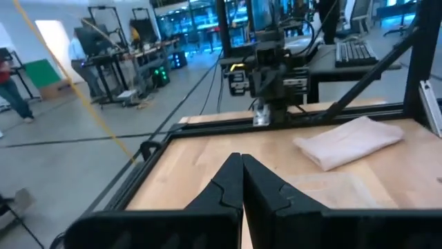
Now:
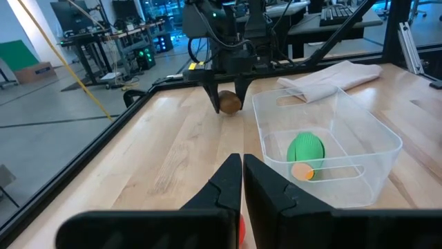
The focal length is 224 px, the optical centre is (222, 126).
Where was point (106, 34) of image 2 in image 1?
[123, 55]
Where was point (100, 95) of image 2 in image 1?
[116, 114]
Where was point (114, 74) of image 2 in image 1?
[130, 92]
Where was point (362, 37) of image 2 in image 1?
[379, 79]
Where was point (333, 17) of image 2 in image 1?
[348, 59]
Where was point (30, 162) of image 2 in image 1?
[50, 183]
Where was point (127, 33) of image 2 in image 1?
[143, 53]
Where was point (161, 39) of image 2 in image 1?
[176, 56]
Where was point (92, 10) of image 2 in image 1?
[111, 33]
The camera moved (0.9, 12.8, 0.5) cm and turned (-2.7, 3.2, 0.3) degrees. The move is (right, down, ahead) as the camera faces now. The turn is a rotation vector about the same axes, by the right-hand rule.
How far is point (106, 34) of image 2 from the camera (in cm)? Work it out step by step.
Match in image 1: (123, 55)
Lens distortion: small
Without the rotation = (123, 55) rotated by (2.7, -3.2, -0.3) degrees = (105, 42)
Disparity in y = 42 - 34 = 8 px, too small to triangulate
Depth ≈ 369.5 cm
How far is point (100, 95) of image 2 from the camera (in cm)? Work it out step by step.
Match in image 1: (116, 114)
Lens distortion: small
Without the rotation = (116, 114) rotated by (2.7, -3.2, -0.3) degrees = (100, 103)
Disparity in y = 103 - 95 = 8 px, too small to triangulate
Depth ≈ 371.7 cm
